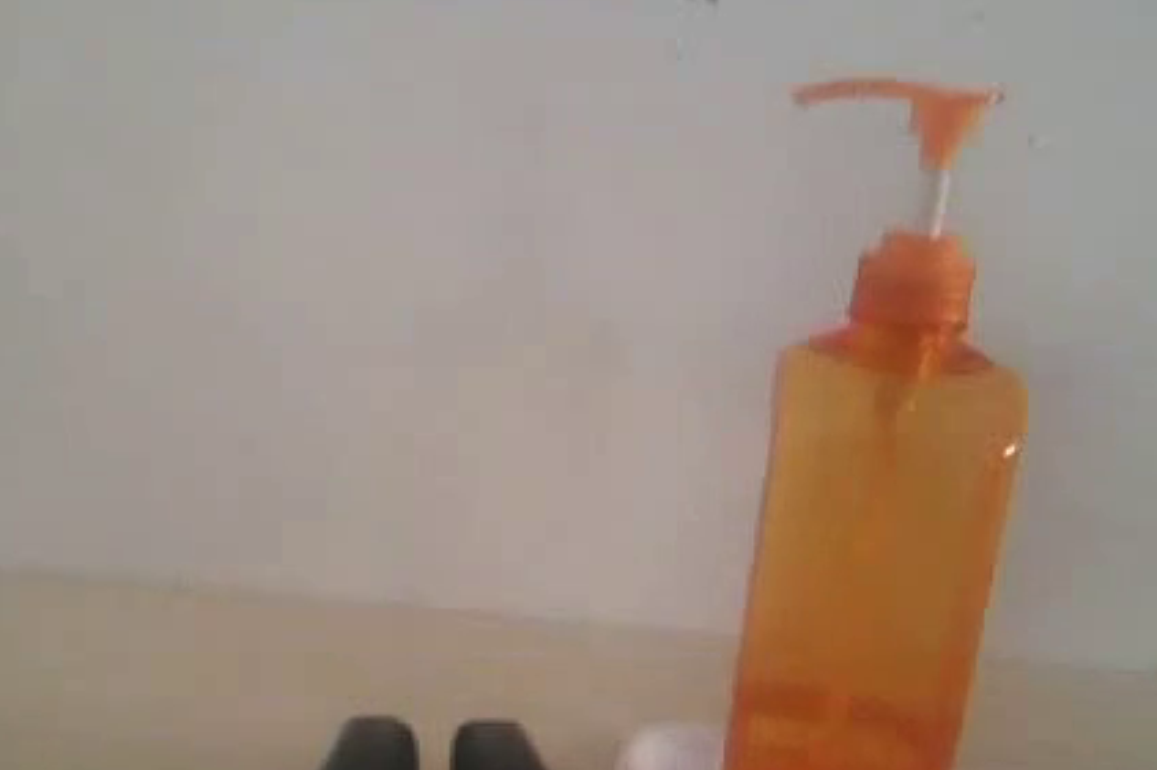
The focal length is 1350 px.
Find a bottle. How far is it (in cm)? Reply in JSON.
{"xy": [900, 420], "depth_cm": 38.6}
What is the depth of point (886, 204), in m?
0.604
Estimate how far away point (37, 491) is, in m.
0.681
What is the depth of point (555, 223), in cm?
61.3
